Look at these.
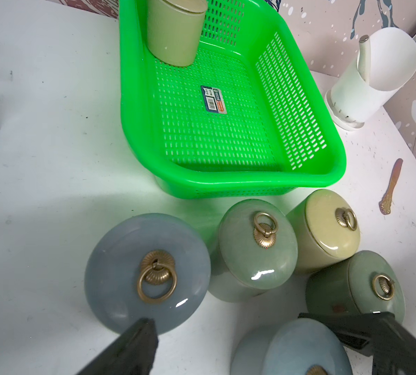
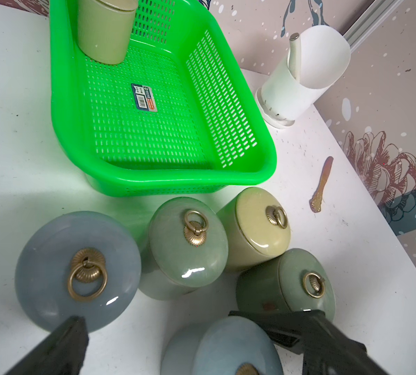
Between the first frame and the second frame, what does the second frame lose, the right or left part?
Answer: Left.
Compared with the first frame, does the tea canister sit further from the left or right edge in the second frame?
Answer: Right.
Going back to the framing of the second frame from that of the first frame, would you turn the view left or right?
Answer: Right.
